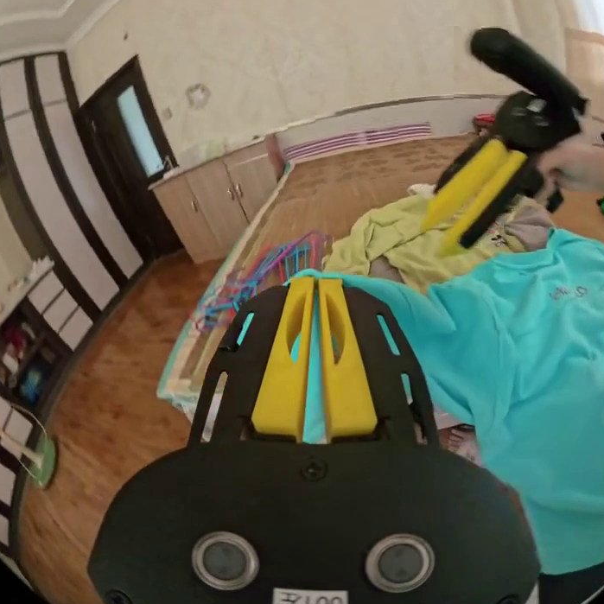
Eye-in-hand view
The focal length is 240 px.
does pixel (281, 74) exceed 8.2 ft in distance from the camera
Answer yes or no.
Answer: No.
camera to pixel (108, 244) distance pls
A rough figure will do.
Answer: It's about 7 ft away.
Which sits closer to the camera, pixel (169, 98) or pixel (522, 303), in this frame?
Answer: pixel (522, 303)
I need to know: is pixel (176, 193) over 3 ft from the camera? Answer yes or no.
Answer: Yes.
